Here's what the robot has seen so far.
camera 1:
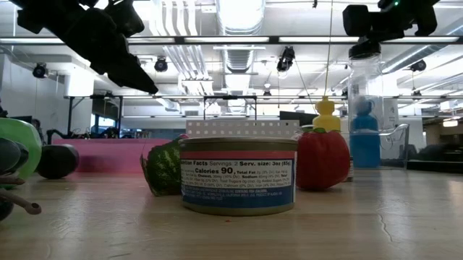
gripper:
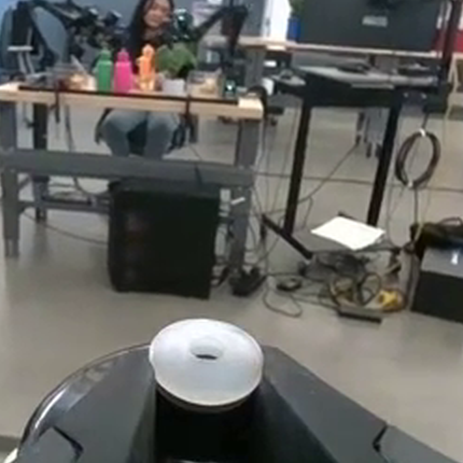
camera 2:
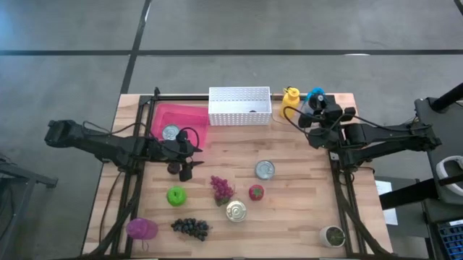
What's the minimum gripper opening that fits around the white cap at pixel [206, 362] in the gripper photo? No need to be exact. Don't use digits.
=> two centimetres
